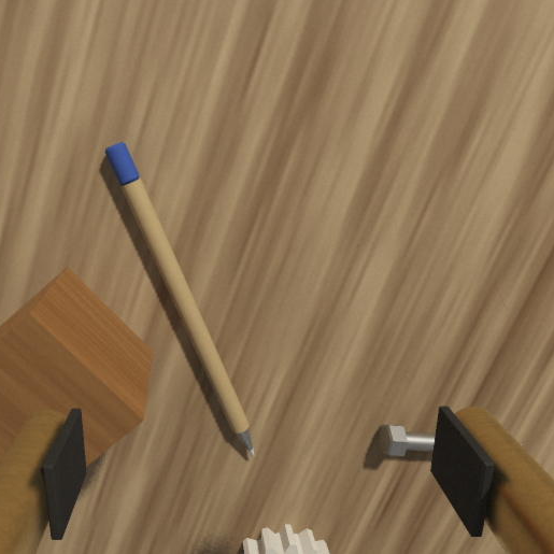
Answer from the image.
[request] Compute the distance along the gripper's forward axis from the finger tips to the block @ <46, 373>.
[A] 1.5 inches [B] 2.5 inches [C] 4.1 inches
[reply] A
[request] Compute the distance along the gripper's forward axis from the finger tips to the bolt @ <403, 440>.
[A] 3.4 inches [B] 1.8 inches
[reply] A
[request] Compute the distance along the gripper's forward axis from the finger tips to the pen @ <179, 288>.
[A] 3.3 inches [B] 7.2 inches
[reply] A
